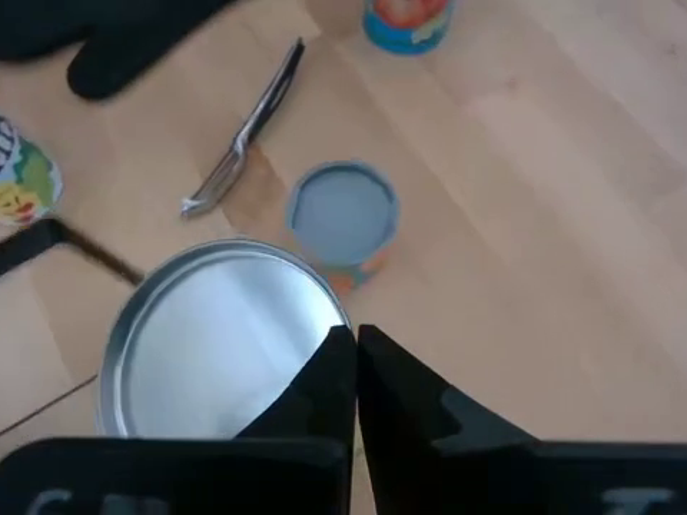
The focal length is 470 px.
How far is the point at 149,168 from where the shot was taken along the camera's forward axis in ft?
1.107

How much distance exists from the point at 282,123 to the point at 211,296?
0.246 m

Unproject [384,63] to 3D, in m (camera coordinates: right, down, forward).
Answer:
(0.031, -0.150, 0.362)

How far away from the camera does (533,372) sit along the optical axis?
0.286 metres

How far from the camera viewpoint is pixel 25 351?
0.293 m

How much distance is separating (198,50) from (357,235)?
0.229 meters

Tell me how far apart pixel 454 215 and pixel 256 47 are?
20.8 centimetres

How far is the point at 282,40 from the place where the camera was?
0.372 meters

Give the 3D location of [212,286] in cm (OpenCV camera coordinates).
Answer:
(-3.7, 0.8, 12.8)

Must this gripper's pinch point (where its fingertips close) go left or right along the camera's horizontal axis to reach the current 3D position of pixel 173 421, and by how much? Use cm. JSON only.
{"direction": "left", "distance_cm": 4.7}

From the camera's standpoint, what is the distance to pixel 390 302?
0.989ft

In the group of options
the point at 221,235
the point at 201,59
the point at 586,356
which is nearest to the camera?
the point at 586,356

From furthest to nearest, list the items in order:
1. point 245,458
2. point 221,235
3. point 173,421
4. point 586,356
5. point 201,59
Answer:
point 201,59 → point 221,235 → point 586,356 → point 173,421 → point 245,458

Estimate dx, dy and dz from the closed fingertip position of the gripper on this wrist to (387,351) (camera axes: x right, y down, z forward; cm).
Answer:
(0.6, -0.2, -2.0)

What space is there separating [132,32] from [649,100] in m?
0.395

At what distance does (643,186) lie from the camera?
12.77 inches

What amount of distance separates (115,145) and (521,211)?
301 mm

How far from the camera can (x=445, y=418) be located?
64mm

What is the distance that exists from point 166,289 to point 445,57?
0.313 metres

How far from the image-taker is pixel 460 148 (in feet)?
1.105

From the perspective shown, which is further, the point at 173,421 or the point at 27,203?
the point at 27,203

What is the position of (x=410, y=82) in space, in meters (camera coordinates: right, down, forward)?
(0.050, -0.133, 0.356)

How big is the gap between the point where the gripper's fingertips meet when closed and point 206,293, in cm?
4.6

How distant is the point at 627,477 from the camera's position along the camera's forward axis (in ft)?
0.121

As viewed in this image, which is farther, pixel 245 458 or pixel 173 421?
pixel 173 421

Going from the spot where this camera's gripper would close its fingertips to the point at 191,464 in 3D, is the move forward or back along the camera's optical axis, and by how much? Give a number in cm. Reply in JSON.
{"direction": "back", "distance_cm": 7.5}

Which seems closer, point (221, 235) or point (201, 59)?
point (221, 235)
